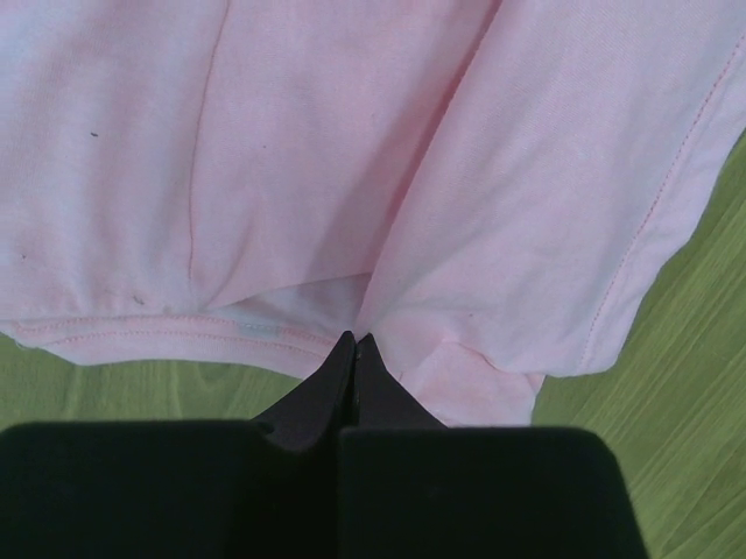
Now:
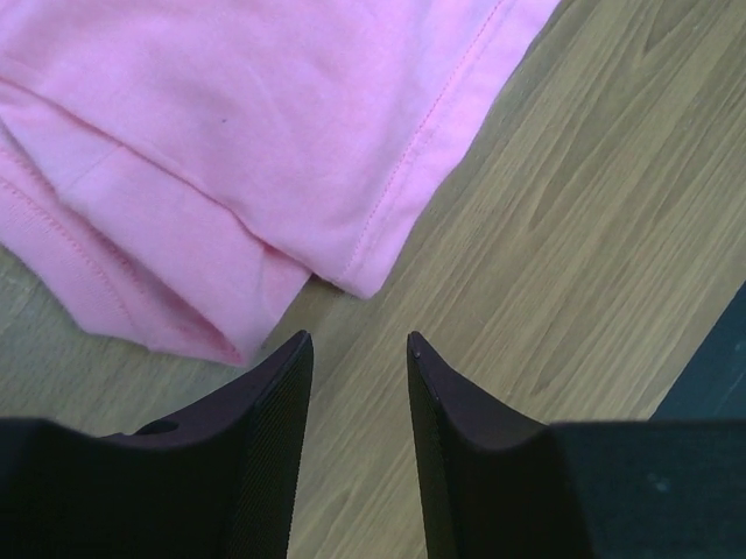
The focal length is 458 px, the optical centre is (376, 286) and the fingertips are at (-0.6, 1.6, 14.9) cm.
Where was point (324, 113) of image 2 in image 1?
[545, 280]
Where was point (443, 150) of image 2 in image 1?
[666, 239]
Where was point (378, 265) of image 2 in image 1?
[609, 350]
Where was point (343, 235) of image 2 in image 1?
[571, 345]
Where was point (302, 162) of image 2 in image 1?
[530, 317]
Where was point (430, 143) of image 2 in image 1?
[651, 240]
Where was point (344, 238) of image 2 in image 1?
[572, 346]
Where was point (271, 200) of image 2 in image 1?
[509, 347]
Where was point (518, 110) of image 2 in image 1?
out of view
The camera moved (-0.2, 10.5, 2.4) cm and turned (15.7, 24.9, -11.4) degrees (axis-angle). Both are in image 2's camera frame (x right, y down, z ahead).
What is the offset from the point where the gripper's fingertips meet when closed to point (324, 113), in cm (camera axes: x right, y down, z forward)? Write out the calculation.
In image 1: (545, 280)
Lens distortion: small
Corrected for the turn = (545, 280) rotated by (-15.7, -24.9, 11.4) degrees = (327, 420)
Parallax in y = 420 - 113 = 307 px
Pixels from centre = 420 - 286 = 134 px
Depth = (focal length · move down - pixels from centre · move ahead) / parallax = (458 · 10.5 - 134 · 2.4) / 307 = (4809 - 321.6) / 307 = 4487.4 / 307 = 14.6 cm
Right of the camera = (x - centre x) · depth / focal length = (324 - 376) · 14.6 / 458 = -1.7 cm
Down from the camera = (y - centre y) · depth / focal length = (113 - 286) · 14.6 / 458 = -5.5 cm
From the fingertips = (right, down, depth) - fingertips = (-1.7, -5.5, 14.6) - (-0.6, 1.6, 14.9) = (-1.1, -7.1, -0.3) cm
Between the fingers? no
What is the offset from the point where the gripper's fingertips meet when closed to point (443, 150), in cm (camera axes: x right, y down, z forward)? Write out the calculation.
In image 1: (666, 239)
Lens distortion: small
Corrected for the turn = (666, 239) rotated by (-15.7, -24.9, 11.4) degrees = (431, 397)
Parallax in y = 397 - 150 = 247 px
Pixels from centre = 397 - 286 = 111 px
Depth = (focal length · move down - pixels from centre · move ahead) / parallax = (458 · 10.5 - 111 · 2.4) / 247 = (4809 - 266.4) / 247 = 4542.6 / 247 = 18.4 cm
Right of the camera = (x - centre x) · depth / focal length = (443 - 376) · 18.4 / 458 = 2.7 cm
Down from the camera = (y - centre y) · depth / focal length = (150 - 286) · 18.4 / 458 = -5.5 cm
From the fingertips = (right, down, depth) - fingertips = (2.7, -5.5, 18.4) - (-0.6, 1.6, 14.9) = (3.3, -7.1, 3.5) cm
Between the fingers? no
